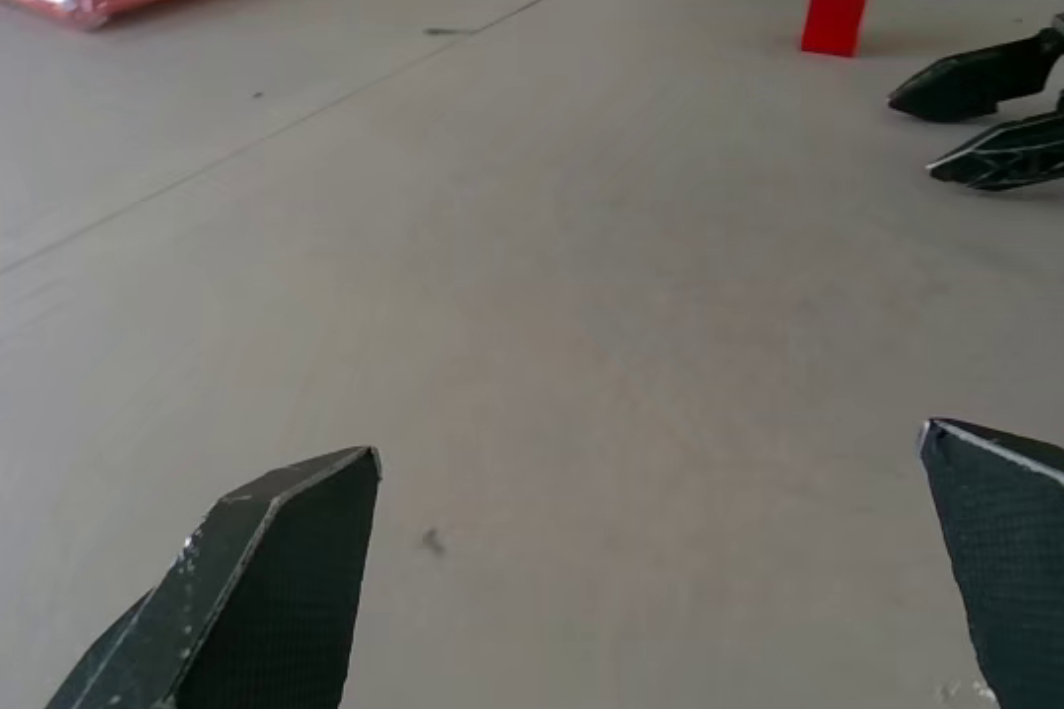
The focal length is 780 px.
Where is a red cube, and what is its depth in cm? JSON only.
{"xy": [837, 6], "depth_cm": 41.4}
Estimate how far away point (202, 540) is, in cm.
6.9
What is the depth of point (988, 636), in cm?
8.8
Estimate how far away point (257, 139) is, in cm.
33.3
